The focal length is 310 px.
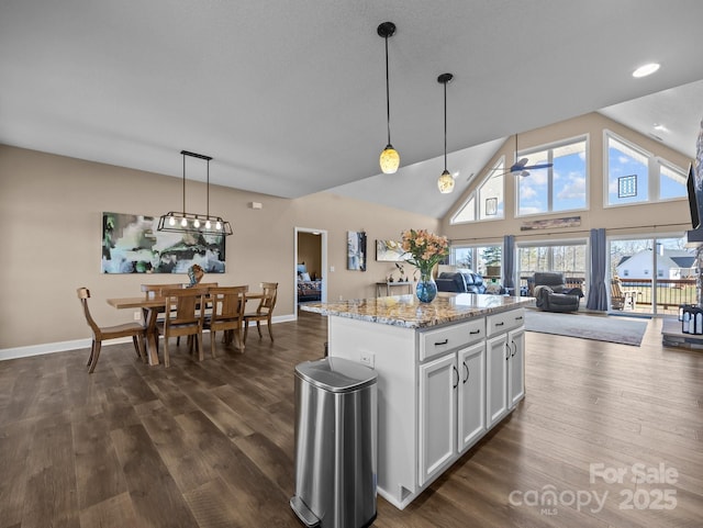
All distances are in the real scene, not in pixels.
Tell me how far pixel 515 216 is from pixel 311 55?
909cm

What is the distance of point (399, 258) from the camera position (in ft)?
31.0

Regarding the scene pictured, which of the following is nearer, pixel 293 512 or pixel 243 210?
pixel 293 512

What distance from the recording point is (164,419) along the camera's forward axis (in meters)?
2.38

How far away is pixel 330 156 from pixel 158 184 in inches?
117

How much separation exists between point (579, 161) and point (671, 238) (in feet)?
9.33

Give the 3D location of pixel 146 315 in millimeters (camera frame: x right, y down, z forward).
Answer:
(-2647, 667, 3973)

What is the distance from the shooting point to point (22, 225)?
3949 mm

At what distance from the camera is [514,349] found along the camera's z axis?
8.01 ft

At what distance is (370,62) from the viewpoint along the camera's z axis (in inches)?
88.5

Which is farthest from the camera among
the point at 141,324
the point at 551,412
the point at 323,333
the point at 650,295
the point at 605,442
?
the point at 650,295

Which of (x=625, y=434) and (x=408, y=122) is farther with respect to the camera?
(x=408, y=122)

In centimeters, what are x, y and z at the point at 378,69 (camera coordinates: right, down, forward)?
(20, -148, 234)

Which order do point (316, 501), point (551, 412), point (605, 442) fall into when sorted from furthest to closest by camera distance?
point (551, 412), point (605, 442), point (316, 501)

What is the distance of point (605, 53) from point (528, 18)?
0.75m

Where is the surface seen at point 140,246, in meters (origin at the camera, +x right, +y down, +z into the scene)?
(-3.30, -0.27, 4.80)

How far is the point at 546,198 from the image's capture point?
8.99m

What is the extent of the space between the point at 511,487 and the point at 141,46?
11.6 ft

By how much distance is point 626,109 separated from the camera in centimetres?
649

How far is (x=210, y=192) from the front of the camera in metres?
5.50

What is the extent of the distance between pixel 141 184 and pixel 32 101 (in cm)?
212

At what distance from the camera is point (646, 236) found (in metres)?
7.43

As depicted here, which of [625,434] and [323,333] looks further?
[323,333]
